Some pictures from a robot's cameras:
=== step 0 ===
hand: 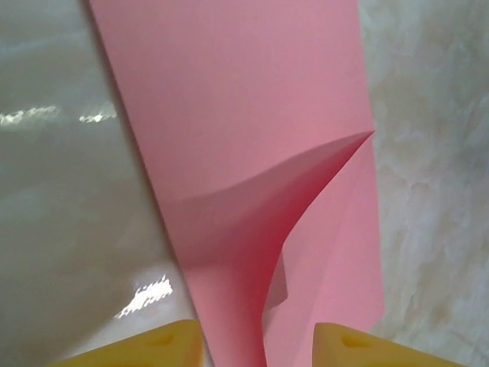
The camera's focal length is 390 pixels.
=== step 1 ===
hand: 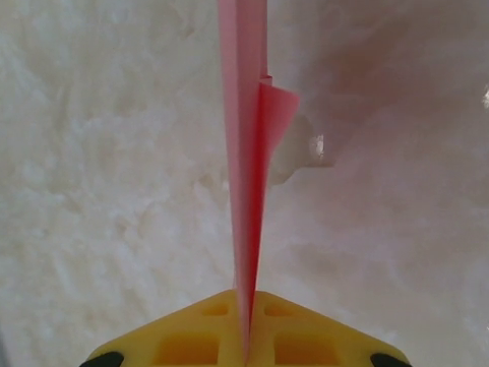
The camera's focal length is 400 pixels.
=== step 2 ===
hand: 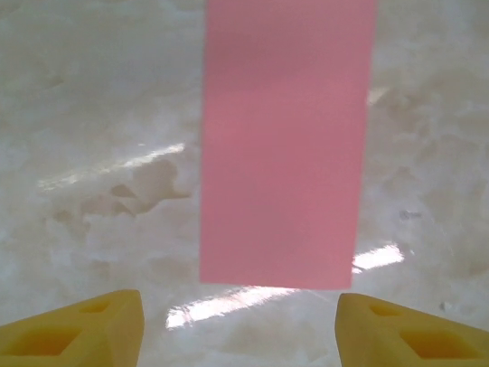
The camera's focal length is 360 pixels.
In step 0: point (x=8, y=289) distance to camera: 8.4 cm
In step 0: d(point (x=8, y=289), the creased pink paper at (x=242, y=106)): 7.5 cm
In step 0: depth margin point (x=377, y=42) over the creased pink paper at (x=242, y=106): 3.6 cm
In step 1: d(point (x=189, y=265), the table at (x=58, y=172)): 15.0 cm
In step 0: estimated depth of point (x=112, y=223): 9.7 cm
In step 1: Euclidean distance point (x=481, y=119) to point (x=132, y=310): 25.8 cm
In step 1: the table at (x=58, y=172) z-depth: 31.7 cm
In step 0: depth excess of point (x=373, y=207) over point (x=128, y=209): 7.0 cm
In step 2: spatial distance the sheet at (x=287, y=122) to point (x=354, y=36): 6.2 cm
